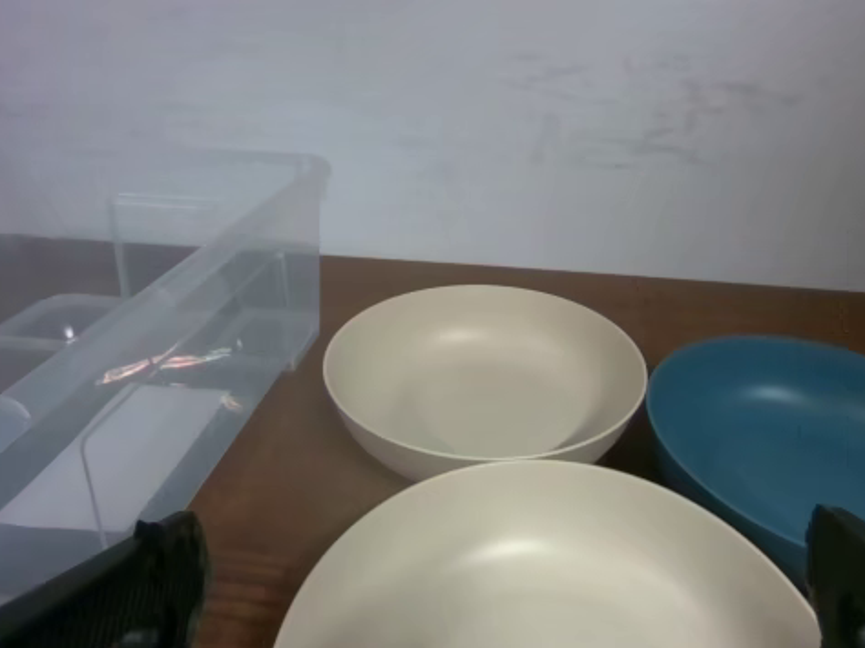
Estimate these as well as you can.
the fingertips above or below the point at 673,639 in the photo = above
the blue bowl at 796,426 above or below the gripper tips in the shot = above
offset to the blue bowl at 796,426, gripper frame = 20.1 cm to the right; 15.3 cm down; 26.1 cm forward
